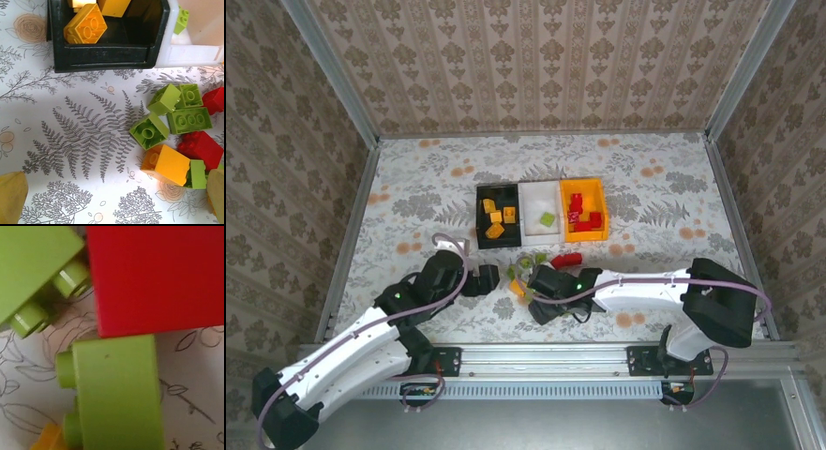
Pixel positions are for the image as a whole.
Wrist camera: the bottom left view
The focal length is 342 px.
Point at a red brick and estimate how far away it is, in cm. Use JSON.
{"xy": [160, 251], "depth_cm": 7.6}
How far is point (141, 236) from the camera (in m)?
0.076
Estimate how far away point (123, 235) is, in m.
0.077
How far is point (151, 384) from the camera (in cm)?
7.8
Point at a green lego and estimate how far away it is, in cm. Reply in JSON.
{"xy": [118, 401], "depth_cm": 8.0}
